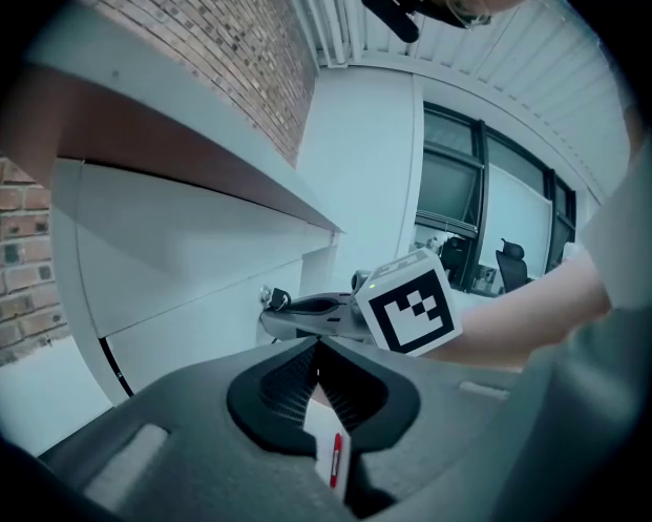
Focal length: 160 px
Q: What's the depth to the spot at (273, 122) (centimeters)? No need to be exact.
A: 84 cm.
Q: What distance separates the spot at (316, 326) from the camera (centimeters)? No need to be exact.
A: 14 cm.
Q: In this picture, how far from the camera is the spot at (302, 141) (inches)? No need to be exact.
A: 52 in.
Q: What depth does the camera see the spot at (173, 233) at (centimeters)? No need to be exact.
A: 7 cm.
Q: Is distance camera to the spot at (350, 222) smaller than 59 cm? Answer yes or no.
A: No.
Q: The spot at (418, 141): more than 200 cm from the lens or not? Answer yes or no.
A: No.
